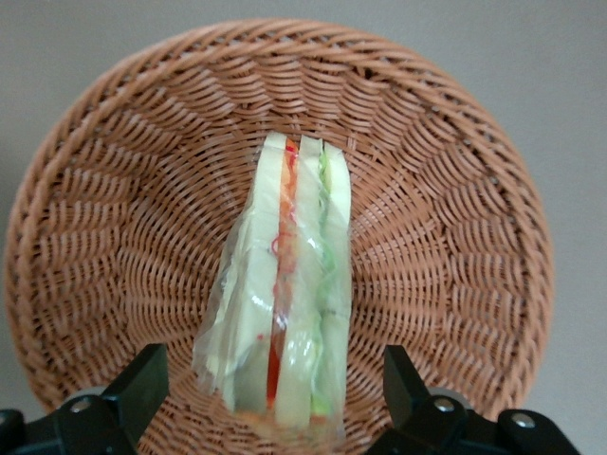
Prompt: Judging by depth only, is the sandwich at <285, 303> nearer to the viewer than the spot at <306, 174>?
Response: yes

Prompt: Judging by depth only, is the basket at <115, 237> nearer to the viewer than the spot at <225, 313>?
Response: no

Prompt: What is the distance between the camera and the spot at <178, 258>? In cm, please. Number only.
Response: 24.0

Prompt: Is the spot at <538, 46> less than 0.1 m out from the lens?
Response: no

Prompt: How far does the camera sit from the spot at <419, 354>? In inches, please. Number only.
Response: 9.6

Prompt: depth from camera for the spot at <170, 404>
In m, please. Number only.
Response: 0.251

